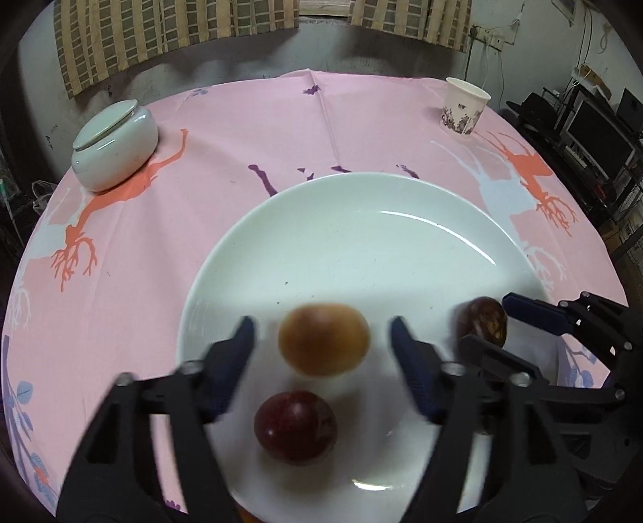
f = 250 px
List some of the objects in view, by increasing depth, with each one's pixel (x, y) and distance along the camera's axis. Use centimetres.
orange-brown oval fruit: [320, 340]; 10.9 cm
white plate: [386, 247]; 18.0 cm
white paper cup: [464, 102]; 25.4 cm

